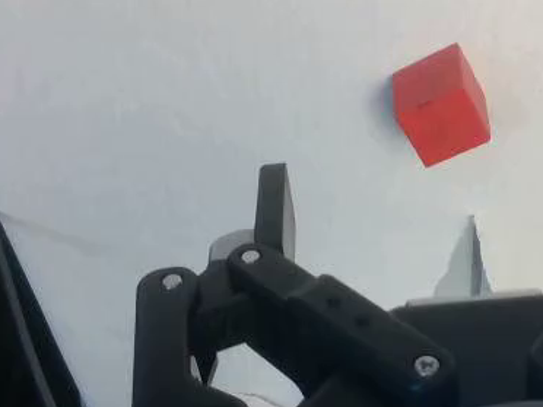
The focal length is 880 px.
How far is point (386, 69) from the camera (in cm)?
60.6
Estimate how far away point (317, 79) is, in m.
0.614
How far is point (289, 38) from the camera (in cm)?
59.3
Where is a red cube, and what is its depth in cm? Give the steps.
Position in the image: (440, 104)
Edge pixels: (417, 61), (462, 151)
Span in the image = sqrt((462 - 417)^2 + (151 - 61)^2) = 101 px
Actual span: about 6.8 cm
Depth = focal length * actual span / span in the image = 880 * 6.8 / 101 = 59.2 cm
